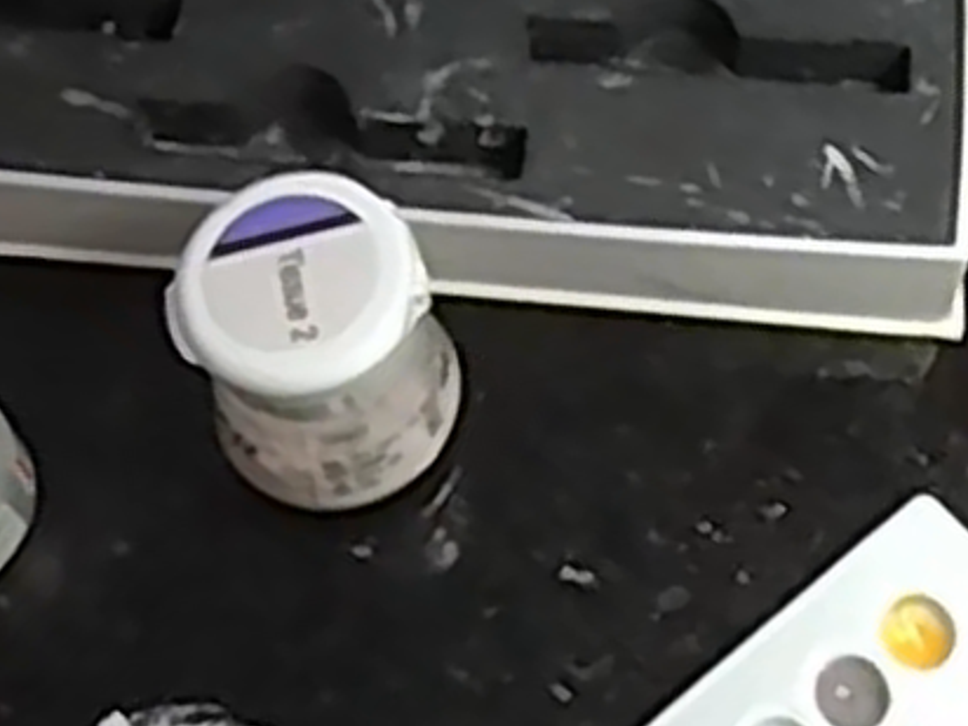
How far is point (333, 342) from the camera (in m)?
0.231
